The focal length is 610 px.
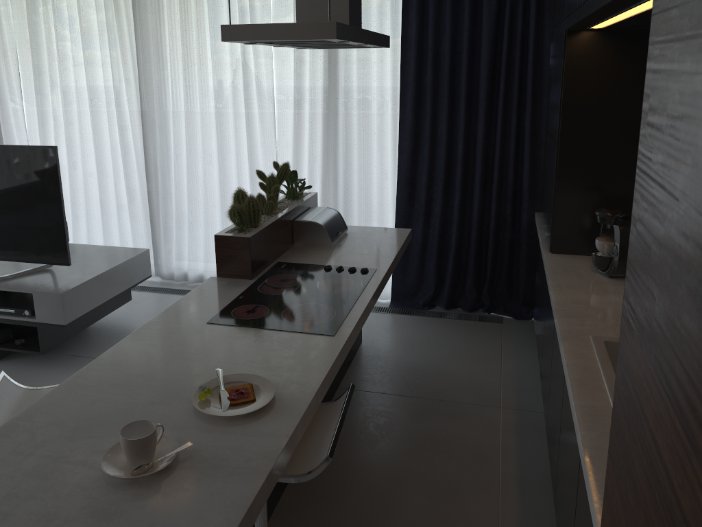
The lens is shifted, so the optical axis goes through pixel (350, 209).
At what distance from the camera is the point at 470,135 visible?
4.11m

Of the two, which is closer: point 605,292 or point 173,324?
point 173,324

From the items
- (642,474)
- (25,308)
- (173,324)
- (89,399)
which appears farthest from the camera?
(25,308)

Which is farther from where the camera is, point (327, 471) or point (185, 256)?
point (185, 256)

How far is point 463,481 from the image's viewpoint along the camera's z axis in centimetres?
255

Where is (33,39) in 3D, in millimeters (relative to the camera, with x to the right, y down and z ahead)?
(-2487, -1329, 4740)

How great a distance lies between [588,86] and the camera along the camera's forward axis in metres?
2.91

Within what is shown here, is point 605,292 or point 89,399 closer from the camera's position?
point 89,399

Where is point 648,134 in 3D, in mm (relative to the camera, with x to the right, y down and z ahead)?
(257, -65, 522)

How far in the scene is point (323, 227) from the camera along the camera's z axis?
127 inches

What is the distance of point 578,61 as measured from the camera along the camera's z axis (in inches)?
114

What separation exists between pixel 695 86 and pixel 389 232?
10.4ft

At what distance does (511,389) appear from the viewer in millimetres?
3279

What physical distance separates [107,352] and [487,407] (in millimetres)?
1919

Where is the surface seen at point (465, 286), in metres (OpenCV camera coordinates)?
(0.81, 0.55, 4.29)

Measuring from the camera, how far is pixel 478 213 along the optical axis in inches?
162

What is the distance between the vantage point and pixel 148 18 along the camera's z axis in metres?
4.52

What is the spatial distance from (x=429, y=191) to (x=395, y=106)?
631 millimetres

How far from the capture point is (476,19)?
393 centimetres

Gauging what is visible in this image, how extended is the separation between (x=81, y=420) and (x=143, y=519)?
485mm

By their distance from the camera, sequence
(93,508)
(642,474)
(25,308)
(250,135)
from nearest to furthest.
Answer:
(642,474), (93,508), (25,308), (250,135)

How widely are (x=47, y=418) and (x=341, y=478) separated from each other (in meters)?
1.33

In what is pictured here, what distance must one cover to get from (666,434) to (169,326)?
81.9 inches
